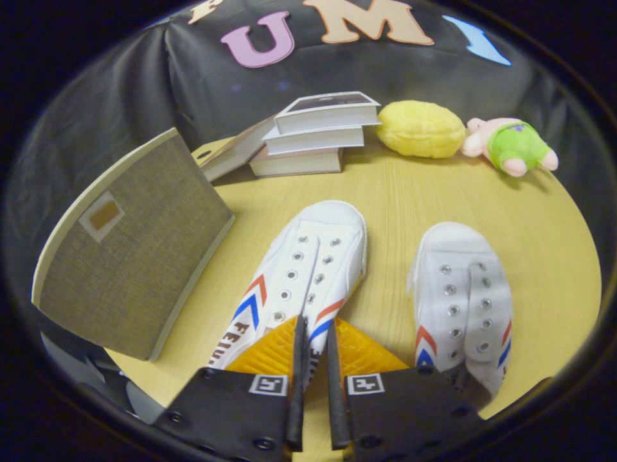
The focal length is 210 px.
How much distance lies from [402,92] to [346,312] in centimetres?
72.0

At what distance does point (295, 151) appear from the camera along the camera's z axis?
1.080ft

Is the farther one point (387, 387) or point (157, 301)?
point (157, 301)

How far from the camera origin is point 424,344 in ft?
0.332

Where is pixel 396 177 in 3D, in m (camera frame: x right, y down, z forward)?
(0.133, -0.095, 0.291)

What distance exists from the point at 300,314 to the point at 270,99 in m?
0.838

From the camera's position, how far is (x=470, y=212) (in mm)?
211

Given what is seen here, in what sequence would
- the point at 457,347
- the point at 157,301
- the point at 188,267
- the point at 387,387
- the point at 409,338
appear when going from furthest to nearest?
the point at 188,267
the point at 157,301
the point at 409,338
the point at 457,347
the point at 387,387

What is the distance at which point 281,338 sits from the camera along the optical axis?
11.0cm

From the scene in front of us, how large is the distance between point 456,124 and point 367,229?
0.275 m

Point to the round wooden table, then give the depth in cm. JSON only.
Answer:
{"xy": [390, 192], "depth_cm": 27.0}

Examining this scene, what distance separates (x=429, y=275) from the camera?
133 mm

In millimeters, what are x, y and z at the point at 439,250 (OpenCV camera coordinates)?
(105, 17, 144)

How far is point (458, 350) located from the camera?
0.283 ft

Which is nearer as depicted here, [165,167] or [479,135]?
[165,167]

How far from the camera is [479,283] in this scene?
0.361 ft

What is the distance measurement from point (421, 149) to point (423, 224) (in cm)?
17.2

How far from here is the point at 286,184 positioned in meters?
0.338

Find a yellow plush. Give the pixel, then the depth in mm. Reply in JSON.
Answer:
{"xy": [421, 128], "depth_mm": 261}
